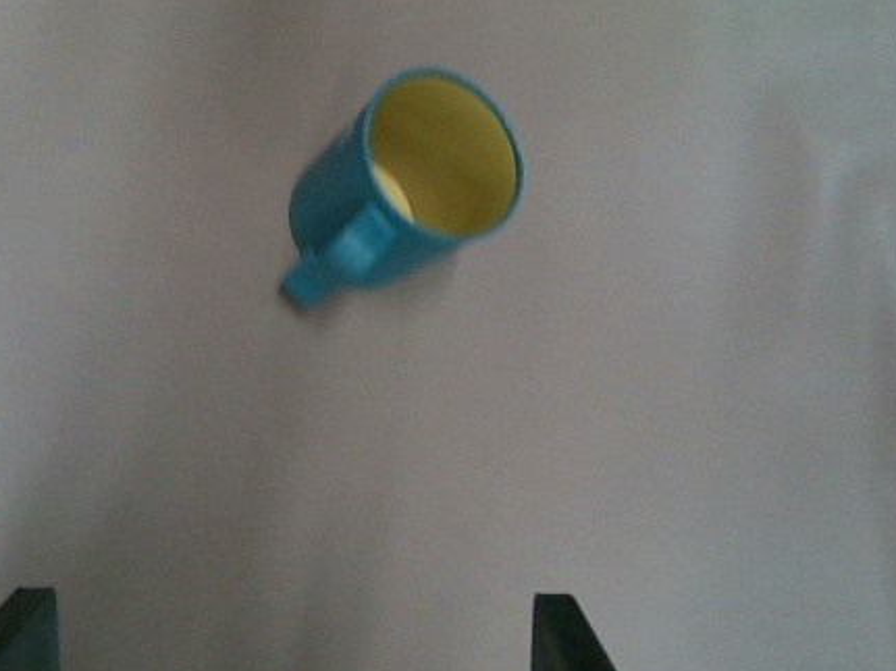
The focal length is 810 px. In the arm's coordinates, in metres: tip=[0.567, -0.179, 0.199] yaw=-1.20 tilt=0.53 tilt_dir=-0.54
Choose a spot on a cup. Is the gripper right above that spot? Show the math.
Cup: pixel (414, 185)
Going straight down, the gripper lands at: (126, 551)
Offset right in the image ≈ 0.133 m
Offset up in the image ≈ 0.176 m
Image right, in the arm's axes = (cos(yaw), sin(yaw)) = (cos(-1.20), sin(-1.20)) = (0.362, -0.932)
Image up, in the arm's axes = (-sin(yaw), cos(yaw)) = (0.932, 0.362)
Move = offset right × image right + offset up × image up = 0.133 × (0.362, -0.932) + 0.176 × (0.932, 0.362) = (0.212, -0.060) m
New position = tip + move = (0.567, -0.179) + (0.212, -0.060) = (0.779, -0.239) m
Length of the move = √(0.212² + (-0.060)²) = 0.220 m
Lined up (within 0.02 m)? 0.220 ≥ 0.02, so no
